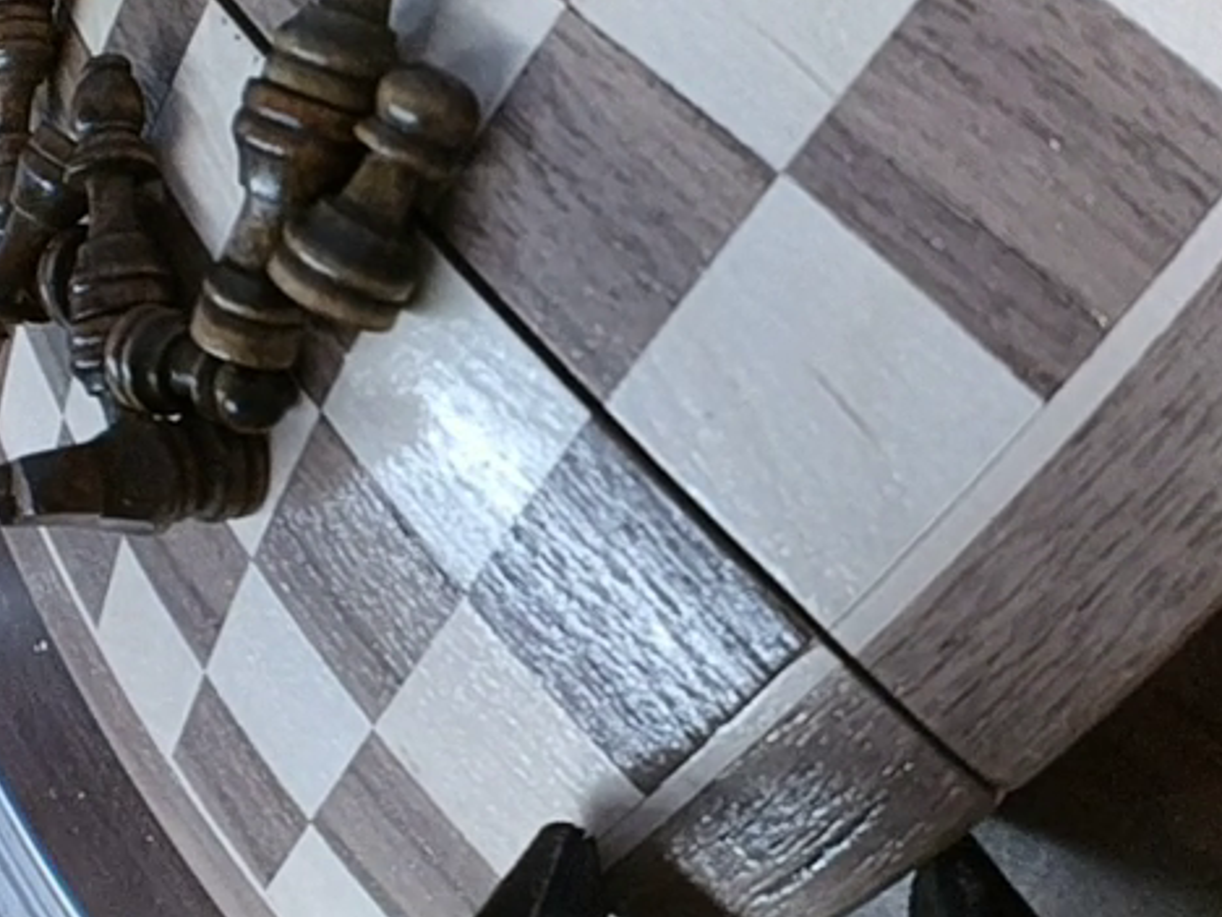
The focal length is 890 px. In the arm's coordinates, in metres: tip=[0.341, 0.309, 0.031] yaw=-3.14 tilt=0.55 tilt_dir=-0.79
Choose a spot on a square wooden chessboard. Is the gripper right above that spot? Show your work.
Square wooden chessboard: pixel (868, 74)
Going straight down, the gripper lands at: (753, 862)
Gap right in the picture ≈ 0.016 m
Gap up in the picture ≈ 0.083 m
Picture right, in the arm's axes = (cos(yaw), sin(yaw)) = (cos(-3.14), sin(-3.14)) = (-1.000, -0.002)
Picture up, in the arm's axes = (-sin(yaw), cos(yaw)) = (0.002, -1.000)
Move = gap right × picture right + gap up × picture up = 0.016 × (-1.000, -0.002) + 0.083 × (0.002, -1.000) = (-0.016, -0.083) m
New position = tip + move = (0.341, 0.309) + (-0.016, -0.083) = (0.325, 0.226) m
Distance to move = √((-0.016)² + (-0.083)²) = 0.085 m
Lined up (within 0.02 m)? 0.085 ≥ 0.02, so no
